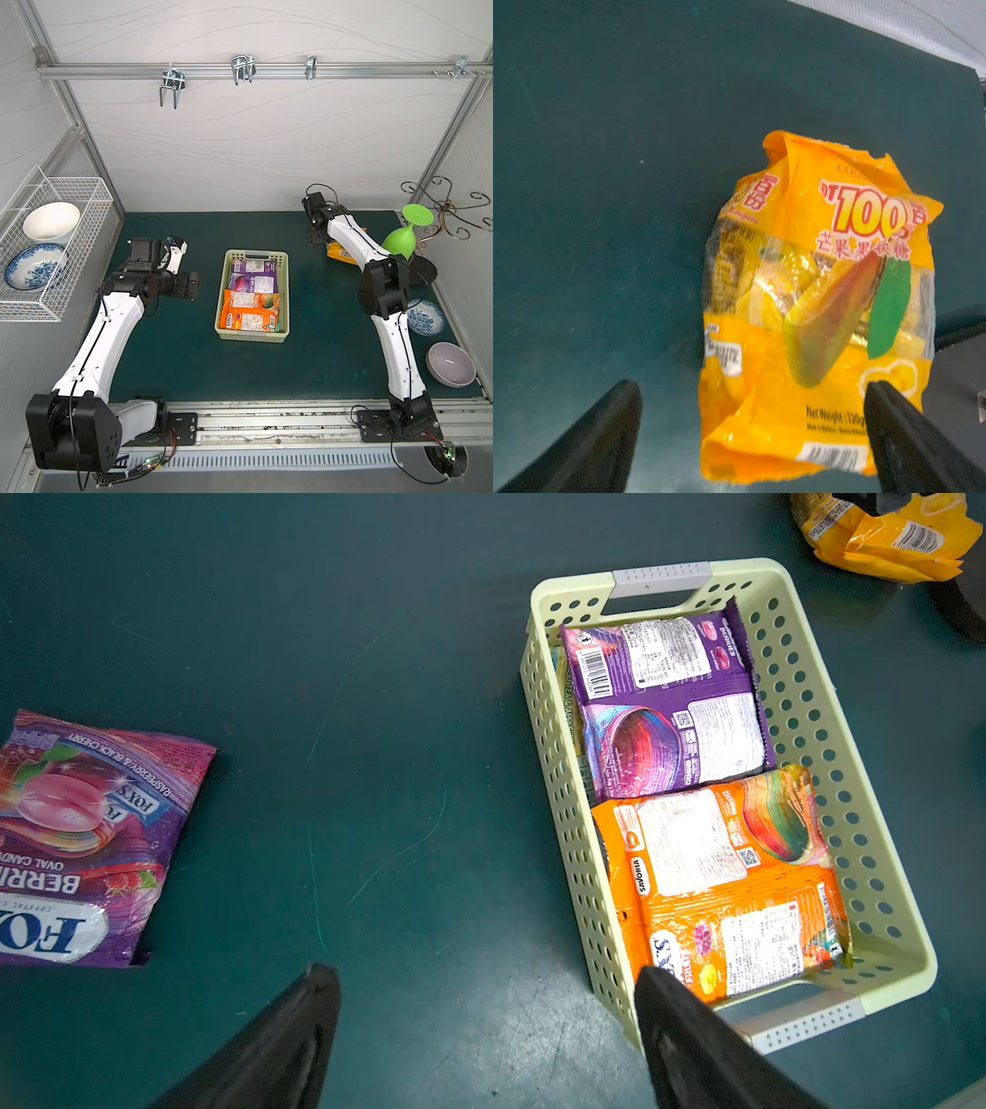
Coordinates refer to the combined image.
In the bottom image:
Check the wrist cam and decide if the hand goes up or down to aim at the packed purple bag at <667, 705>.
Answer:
Up
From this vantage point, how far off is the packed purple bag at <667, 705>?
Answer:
Around 24.6cm
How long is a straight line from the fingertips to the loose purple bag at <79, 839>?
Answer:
Around 29.0cm
